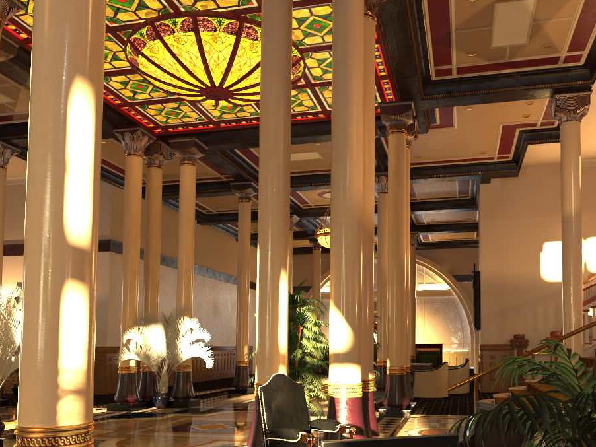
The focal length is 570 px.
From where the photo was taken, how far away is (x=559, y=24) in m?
9.09

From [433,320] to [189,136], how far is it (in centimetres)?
1696

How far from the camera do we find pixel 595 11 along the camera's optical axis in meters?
8.75

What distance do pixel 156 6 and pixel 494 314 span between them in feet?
37.5

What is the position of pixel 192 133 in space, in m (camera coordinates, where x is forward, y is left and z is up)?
(13.74, 2.40, 1.99)

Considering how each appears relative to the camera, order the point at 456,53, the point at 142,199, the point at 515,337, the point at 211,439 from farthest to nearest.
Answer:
1. the point at 142,199
2. the point at 515,337
3. the point at 456,53
4. the point at 211,439

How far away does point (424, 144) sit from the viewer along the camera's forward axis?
14.3 meters

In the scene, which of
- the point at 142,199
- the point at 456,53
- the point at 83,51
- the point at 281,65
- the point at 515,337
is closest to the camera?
the point at 83,51

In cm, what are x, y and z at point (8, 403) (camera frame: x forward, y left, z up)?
(1291, 645, -405)

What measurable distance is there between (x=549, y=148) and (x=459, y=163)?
2.26 meters

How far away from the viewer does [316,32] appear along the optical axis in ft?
31.2

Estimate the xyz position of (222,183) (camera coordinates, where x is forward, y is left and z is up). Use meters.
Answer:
(17.57, 2.23, 1.14)

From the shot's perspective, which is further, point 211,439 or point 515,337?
point 515,337

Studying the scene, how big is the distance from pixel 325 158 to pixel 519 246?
5927 millimetres

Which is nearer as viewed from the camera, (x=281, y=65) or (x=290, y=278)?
(x=281, y=65)

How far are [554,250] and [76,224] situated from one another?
14.9m

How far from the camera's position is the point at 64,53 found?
10.4ft

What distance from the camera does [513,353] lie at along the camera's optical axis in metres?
15.1

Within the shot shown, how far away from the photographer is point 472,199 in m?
19.1

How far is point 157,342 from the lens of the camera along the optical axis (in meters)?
12.8

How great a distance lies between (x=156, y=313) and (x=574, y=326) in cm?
866

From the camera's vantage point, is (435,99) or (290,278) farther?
(290,278)

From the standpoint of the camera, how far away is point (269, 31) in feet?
22.4
